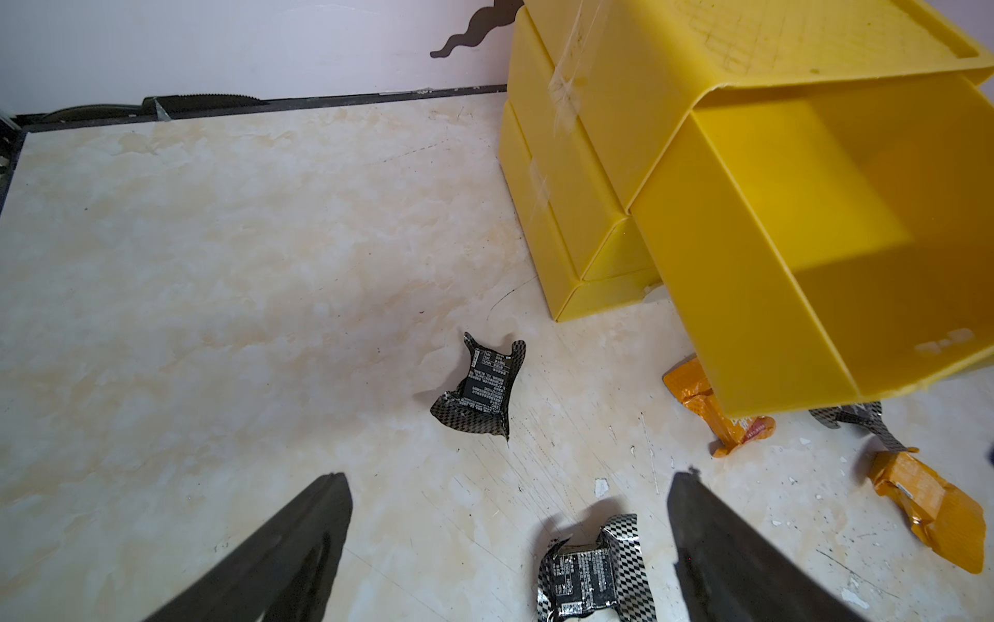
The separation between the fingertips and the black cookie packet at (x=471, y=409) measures eighteen centimetres.
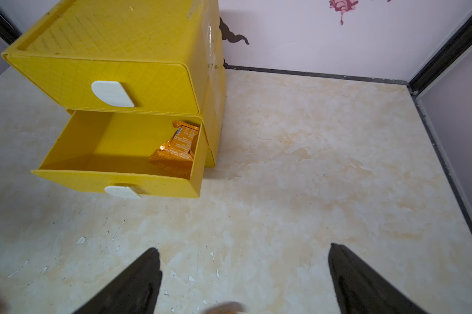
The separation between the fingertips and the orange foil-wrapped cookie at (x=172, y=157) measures twenty-two centimetres.
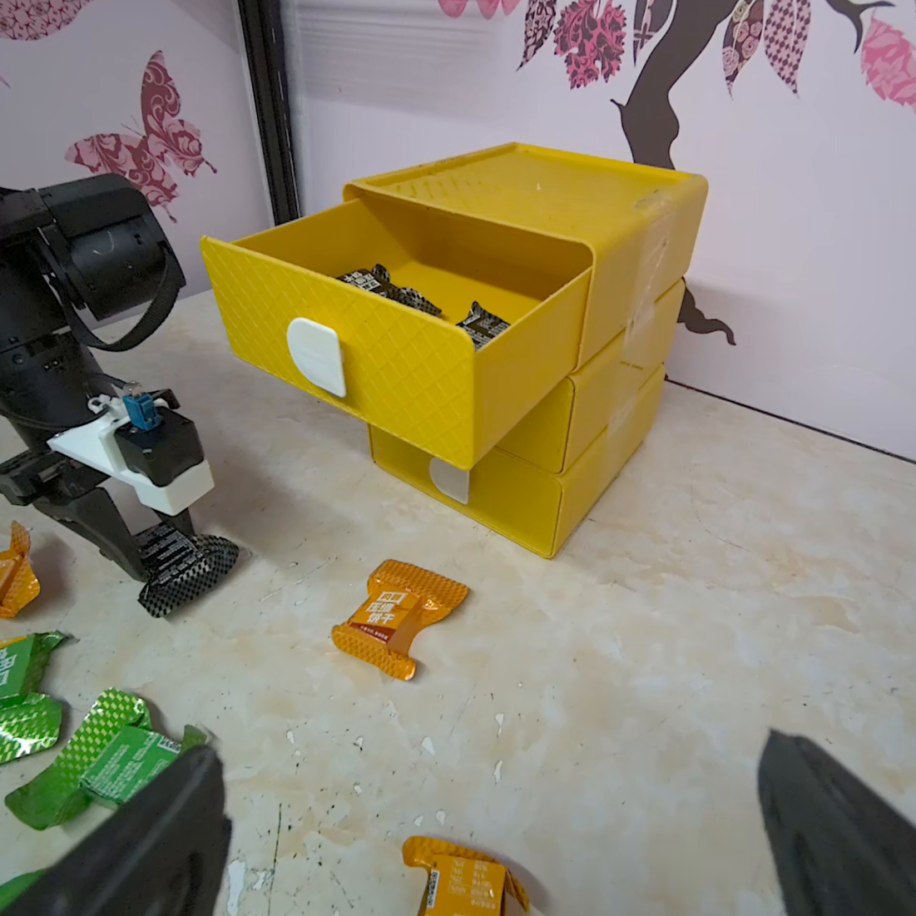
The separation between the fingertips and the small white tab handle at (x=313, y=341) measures twenty-two centimetres.
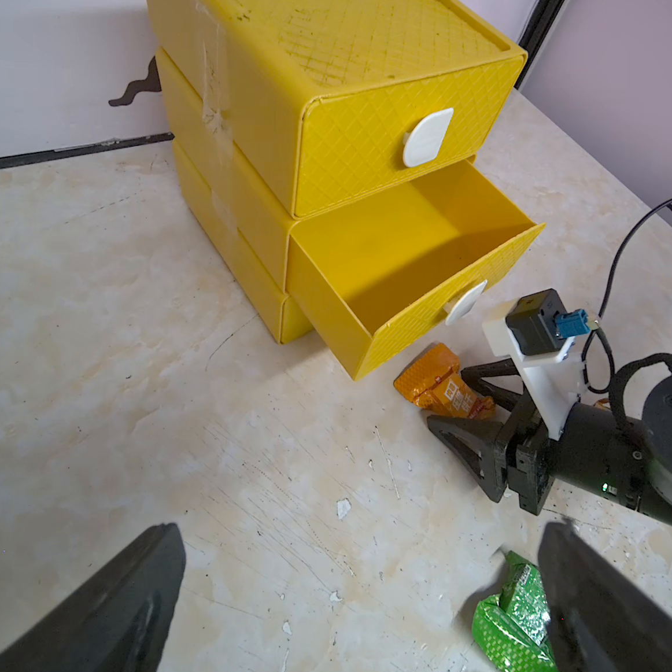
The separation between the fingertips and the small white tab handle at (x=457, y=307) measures twenty-two centimetres.
